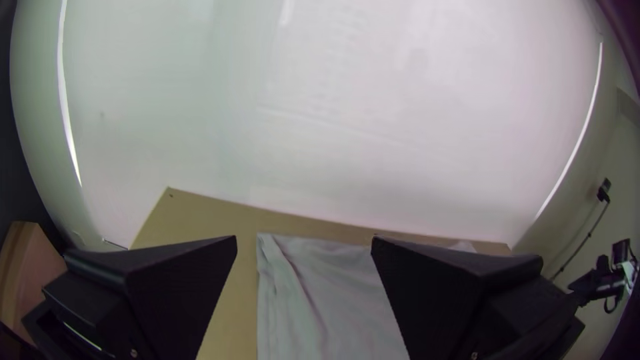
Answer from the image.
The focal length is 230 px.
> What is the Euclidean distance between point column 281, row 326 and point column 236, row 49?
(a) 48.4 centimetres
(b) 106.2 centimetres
a
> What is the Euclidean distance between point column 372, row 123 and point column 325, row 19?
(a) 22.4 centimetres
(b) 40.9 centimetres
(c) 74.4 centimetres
a
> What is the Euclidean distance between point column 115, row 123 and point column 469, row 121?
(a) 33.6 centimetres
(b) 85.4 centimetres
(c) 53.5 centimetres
b
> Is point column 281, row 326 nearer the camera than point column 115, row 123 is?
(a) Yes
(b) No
a
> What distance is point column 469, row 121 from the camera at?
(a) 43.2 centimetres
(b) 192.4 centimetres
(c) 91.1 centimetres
a
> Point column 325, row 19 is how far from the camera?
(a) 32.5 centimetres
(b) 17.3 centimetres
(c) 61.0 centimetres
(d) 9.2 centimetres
a
